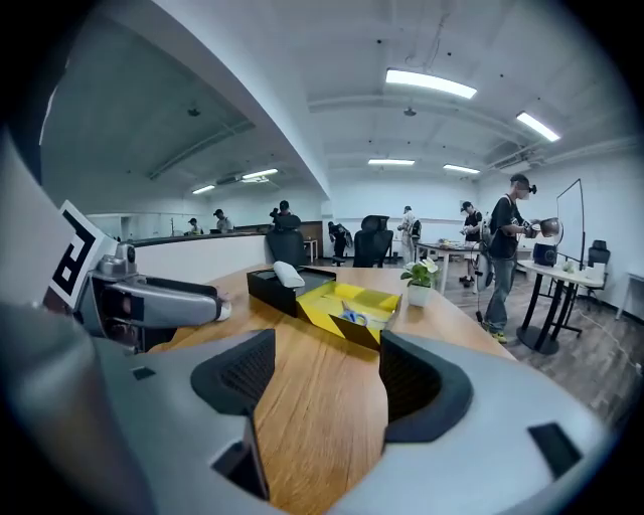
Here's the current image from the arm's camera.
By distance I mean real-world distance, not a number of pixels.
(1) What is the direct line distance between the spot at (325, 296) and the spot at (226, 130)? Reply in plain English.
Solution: Approximately 13.0 feet.
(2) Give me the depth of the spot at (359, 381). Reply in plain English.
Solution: 0.6 feet from the camera.
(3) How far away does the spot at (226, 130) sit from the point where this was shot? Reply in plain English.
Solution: Close to 7.8 feet.
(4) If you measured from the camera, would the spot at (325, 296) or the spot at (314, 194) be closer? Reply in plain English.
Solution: The spot at (325, 296) is closest.
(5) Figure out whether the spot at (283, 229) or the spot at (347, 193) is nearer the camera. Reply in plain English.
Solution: Going with the spot at (283, 229).
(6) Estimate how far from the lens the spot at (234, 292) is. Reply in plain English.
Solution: Roughly 1.7 feet.
